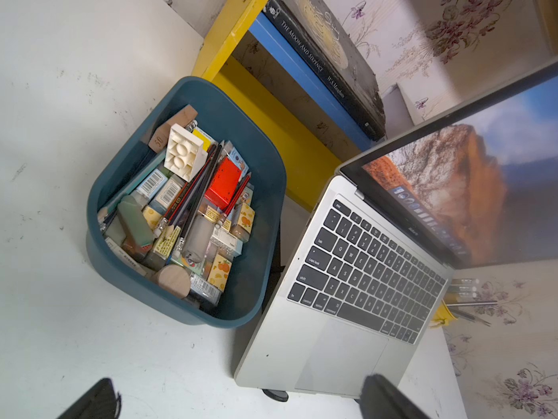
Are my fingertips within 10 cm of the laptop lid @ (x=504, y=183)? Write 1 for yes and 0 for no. 0
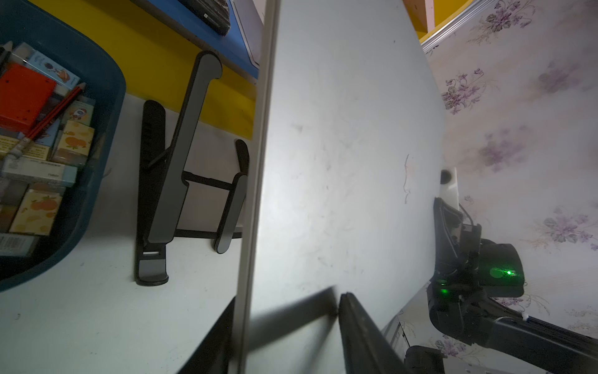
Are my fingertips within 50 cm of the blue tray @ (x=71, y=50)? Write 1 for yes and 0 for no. 1
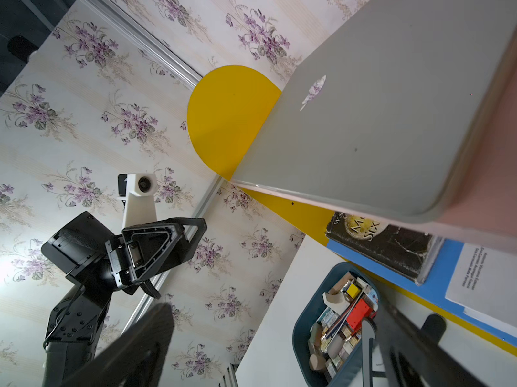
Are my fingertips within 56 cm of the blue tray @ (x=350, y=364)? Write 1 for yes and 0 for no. 1
